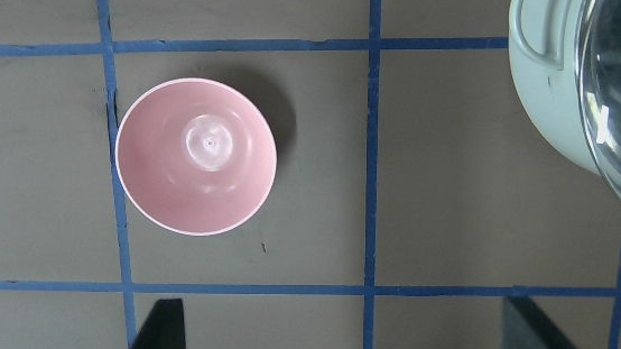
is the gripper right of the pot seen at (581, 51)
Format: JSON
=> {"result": false}
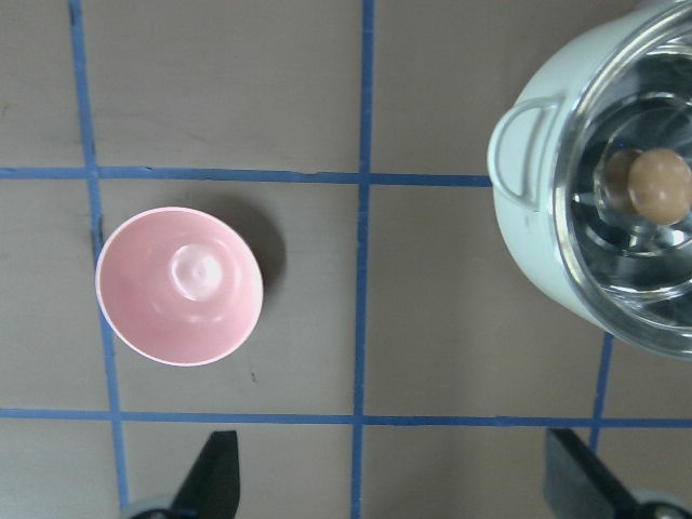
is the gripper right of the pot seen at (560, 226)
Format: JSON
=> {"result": false}
